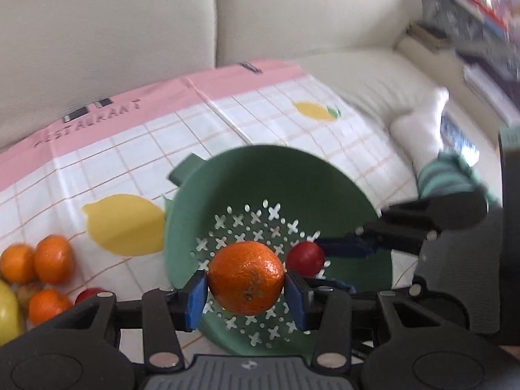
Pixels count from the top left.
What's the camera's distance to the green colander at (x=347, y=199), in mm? Roughly 282 mm from the viewpoint.
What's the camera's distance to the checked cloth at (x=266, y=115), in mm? Roughly 416 mm from the viewpoint.
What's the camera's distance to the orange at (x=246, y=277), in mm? Roughly 141 mm from the viewpoint.
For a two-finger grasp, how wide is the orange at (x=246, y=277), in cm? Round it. Probably around 4 cm.
